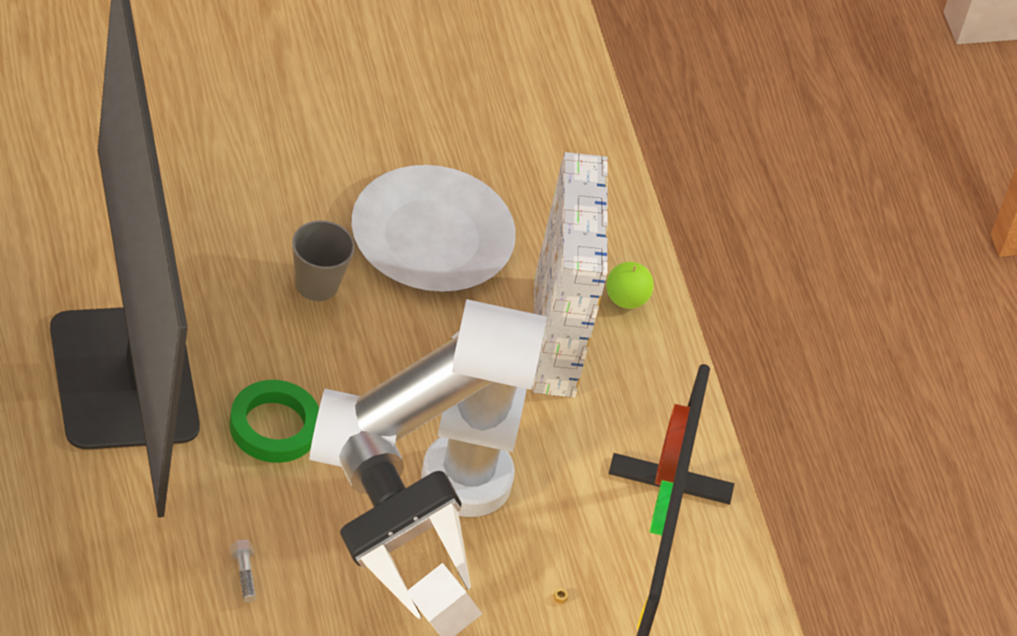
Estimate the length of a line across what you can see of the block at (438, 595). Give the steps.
True size ≈ 7.3 cm
Endpoints: (424, 577), (464, 628)
Size in the image = √((464 − 424)² + (628 − 577)²) = 65 px
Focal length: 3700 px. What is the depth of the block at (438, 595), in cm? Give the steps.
Depth = focal length × true size / size in the image = 3700 × 7.3 / 65 = 415.5 cm
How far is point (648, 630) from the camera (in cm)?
436.4
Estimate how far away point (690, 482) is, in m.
4.719
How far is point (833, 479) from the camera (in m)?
5.629
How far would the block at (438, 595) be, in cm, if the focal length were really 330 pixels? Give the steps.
Depth = focal length × true size / size in the image = 330 × 7.3 / 65 = 37.1 cm
